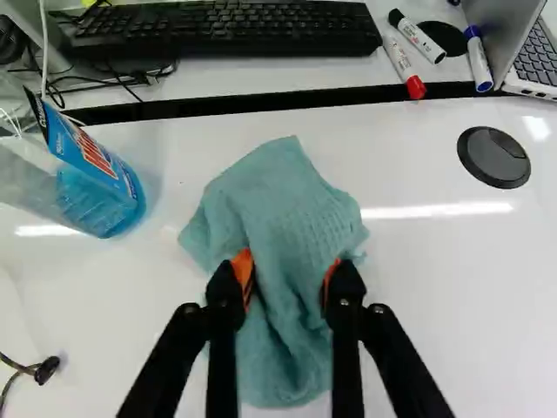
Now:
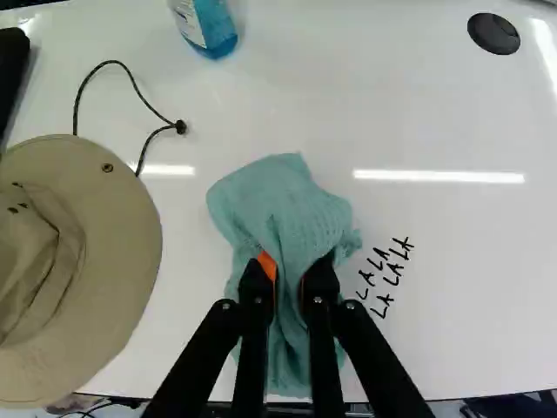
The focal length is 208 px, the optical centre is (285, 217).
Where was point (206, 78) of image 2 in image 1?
[98, 269]
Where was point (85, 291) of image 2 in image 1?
out of view
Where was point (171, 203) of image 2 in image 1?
out of view
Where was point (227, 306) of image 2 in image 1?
on the gripper
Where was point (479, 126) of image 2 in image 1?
[502, 318]
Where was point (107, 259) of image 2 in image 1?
out of view
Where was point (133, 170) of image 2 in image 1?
out of view
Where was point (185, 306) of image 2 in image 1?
out of view
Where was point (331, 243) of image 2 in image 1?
moved
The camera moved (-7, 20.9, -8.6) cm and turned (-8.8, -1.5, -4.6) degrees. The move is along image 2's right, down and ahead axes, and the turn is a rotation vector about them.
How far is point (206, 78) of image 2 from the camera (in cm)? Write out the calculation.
Match in image 1: (98, 269)
Lens distortion: small
Corrected for the turn = (98, 269) rotated by (8.8, 1.5, 4.6) degrees = (109, 221)
Parallax in y = 221 - 78 = 143 px
Pixels from centre = 221 - 217 = 4 px
Depth = (focal length · move down - pixels from centre · move ahead) / parallax = (208 · 20.9 - 4 · (-8.6)) / 143 = (4347.2 - (-34.4)) / 143 = 4381.6 / 143 = 30.6 cm
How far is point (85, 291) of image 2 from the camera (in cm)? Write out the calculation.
Match in image 1: out of view, so can't triangulate
Depth ≈ 22.9 cm
